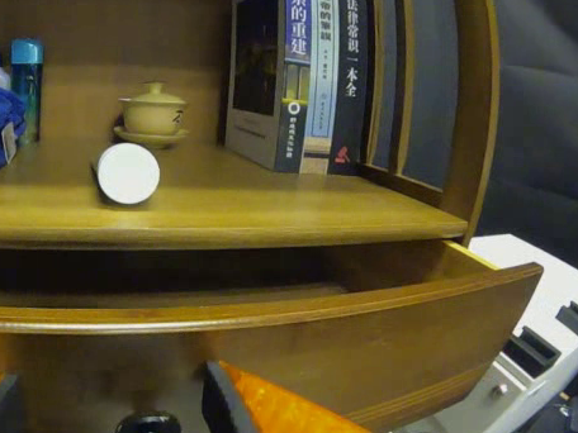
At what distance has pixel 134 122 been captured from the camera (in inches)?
17.79

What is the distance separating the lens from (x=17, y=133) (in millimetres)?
347

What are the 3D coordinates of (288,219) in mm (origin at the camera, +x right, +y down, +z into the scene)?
(0, 2, 279)

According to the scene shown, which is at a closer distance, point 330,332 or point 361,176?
point 330,332

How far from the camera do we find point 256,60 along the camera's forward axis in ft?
1.498

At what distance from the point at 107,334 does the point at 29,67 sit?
0.433m

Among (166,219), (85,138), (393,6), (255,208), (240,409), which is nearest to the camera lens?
(240,409)

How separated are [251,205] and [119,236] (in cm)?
11.0

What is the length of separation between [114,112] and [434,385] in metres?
0.522

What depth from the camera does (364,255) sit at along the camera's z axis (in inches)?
17.11

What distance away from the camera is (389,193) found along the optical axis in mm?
413

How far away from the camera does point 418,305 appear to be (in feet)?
0.633

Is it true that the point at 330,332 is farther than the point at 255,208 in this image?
No

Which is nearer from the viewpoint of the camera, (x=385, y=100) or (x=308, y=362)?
(x=308, y=362)

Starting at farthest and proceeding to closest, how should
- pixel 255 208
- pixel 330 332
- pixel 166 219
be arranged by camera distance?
pixel 255 208 → pixel 166 219 → pixel 330 332

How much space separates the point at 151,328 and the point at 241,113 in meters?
0.423

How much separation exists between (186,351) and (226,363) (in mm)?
17

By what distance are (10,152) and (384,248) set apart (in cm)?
37.9

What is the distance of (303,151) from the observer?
438mm

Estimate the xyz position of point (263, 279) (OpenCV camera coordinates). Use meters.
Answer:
(-0.026, 0.075, 0.439)

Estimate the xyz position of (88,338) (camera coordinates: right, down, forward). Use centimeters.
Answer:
(-6.4, 4.8, 12.1)

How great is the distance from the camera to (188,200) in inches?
11.17

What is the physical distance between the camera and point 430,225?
1.086 feet
